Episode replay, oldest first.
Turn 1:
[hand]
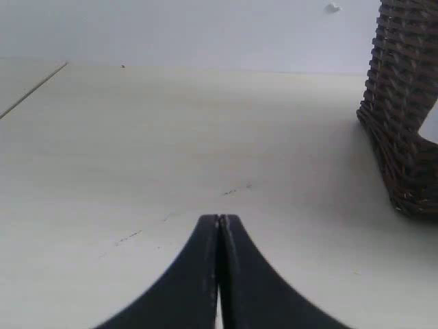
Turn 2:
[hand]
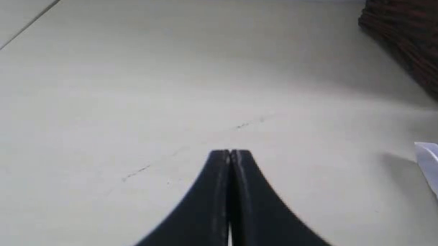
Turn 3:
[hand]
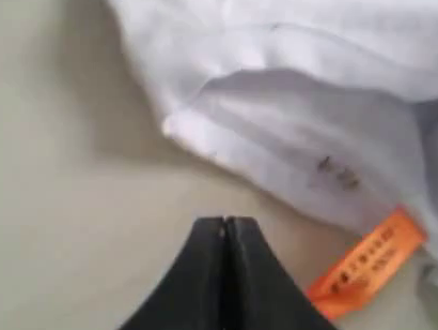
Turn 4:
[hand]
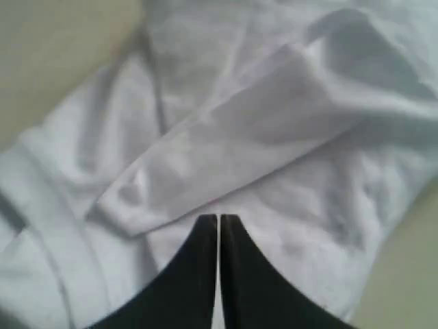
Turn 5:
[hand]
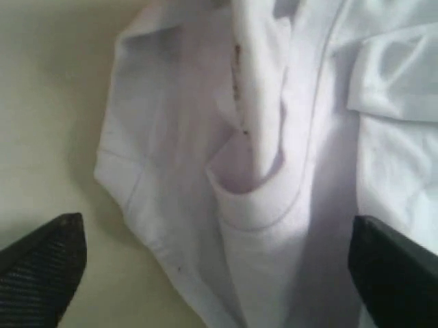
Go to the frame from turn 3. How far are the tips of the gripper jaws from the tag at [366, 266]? 6.4 centimetres
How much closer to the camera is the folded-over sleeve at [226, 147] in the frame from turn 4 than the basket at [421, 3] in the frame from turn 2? 22.7 centimetres
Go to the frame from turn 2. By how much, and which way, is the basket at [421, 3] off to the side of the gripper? 22.7 centimetres right
